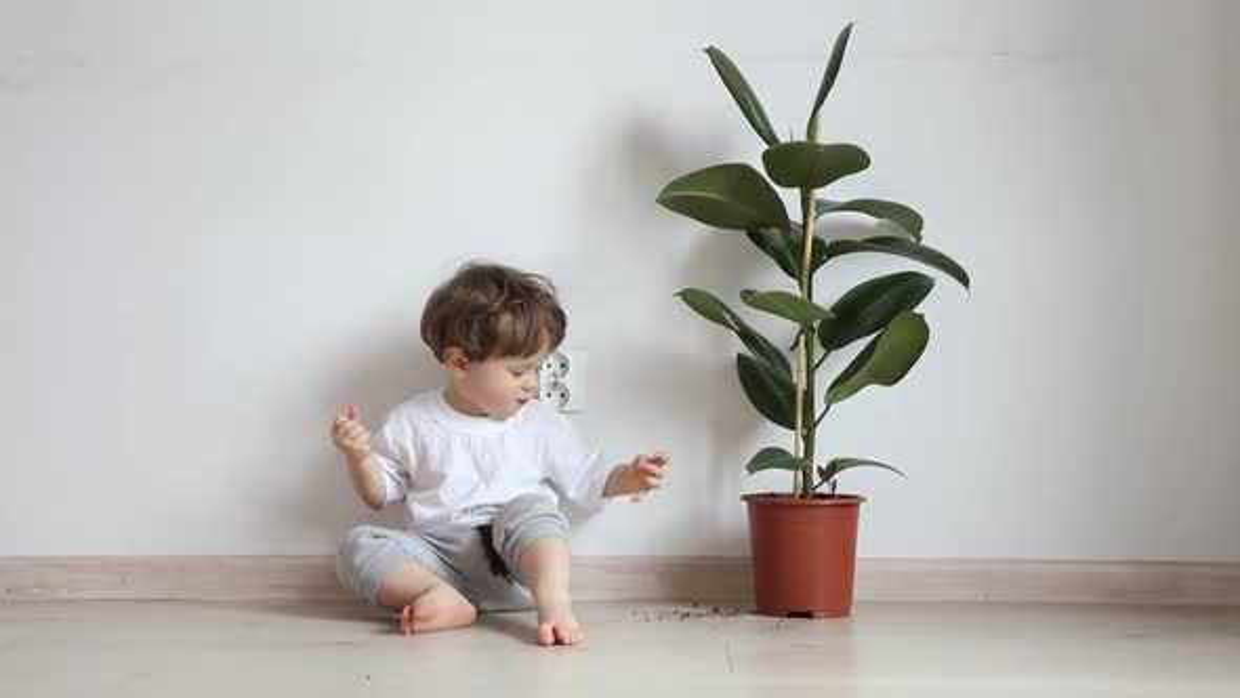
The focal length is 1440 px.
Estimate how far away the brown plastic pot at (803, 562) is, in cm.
203.5
